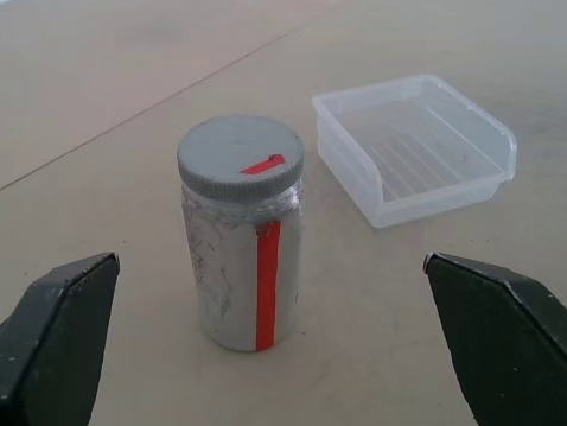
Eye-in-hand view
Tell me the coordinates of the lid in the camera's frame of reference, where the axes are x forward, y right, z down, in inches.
6.8, 0.2, -1.2
